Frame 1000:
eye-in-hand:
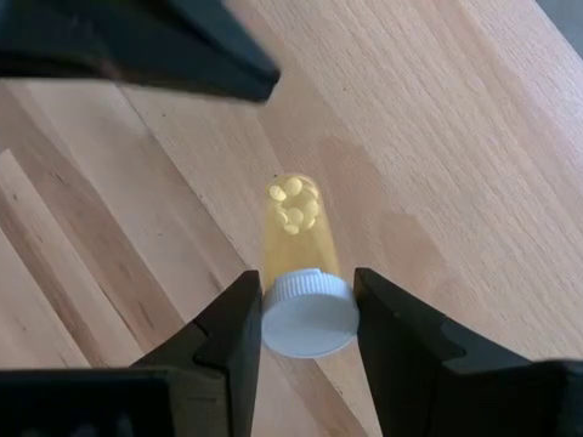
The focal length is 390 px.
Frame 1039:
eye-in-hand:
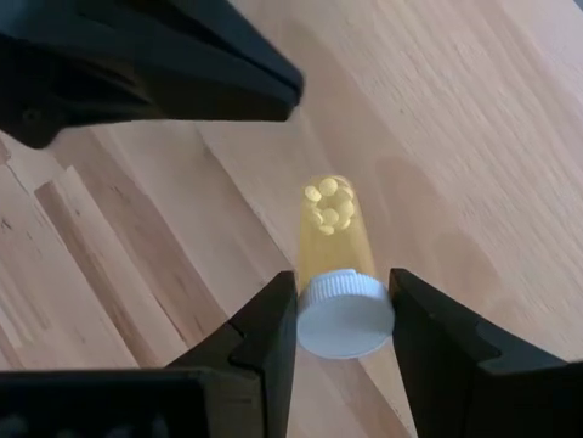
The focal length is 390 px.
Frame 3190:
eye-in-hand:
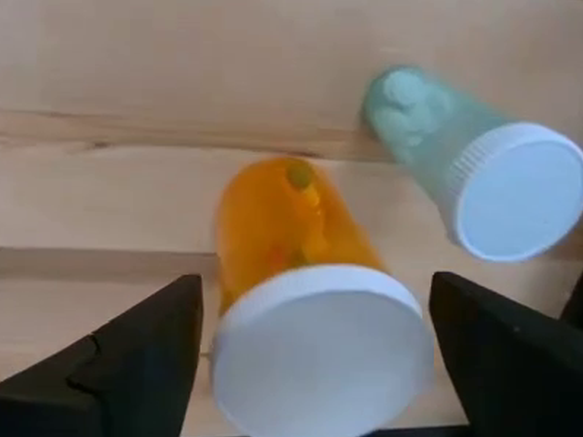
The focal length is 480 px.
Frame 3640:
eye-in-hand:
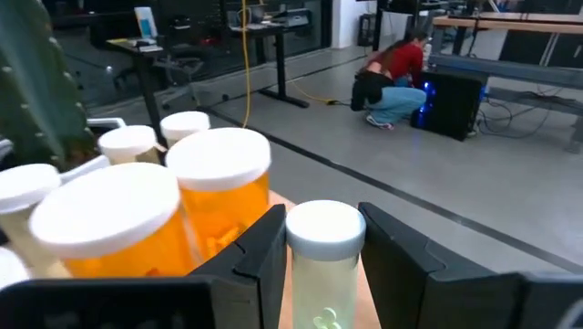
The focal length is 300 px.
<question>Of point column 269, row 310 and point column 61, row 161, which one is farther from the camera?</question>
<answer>Point column 61, row 161.</answer>
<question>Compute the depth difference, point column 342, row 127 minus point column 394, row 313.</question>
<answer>2492 millimetres.</answer>
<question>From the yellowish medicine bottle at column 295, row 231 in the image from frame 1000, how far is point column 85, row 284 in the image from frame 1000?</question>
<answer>277 millimetres.</answer>
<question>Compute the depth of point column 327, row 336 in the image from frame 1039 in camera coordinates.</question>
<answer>97 millimetres.</answer>
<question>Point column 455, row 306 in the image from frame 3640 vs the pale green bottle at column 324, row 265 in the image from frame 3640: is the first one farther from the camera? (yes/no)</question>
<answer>No.</answer>
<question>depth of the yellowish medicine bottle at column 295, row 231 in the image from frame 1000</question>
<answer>125 millimetres.</answer>
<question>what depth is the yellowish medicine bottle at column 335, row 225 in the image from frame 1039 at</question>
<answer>124 millimetres.</answer>
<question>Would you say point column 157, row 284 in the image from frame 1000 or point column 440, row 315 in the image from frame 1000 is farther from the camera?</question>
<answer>Point column 157, row 284 in the image from frame 1000.</answer>
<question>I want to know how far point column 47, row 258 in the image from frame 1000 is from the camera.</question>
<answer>331 millimetres.</answer>
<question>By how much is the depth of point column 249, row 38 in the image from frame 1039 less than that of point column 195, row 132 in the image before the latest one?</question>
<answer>29 millimetres.</answer>
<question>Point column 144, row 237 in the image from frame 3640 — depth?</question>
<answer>95 millimetres.</answer>
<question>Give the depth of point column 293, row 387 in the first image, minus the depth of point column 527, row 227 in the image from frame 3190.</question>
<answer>243 millimetres.</answer>
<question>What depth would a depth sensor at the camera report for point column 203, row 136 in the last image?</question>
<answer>144 millimetres.</answer>
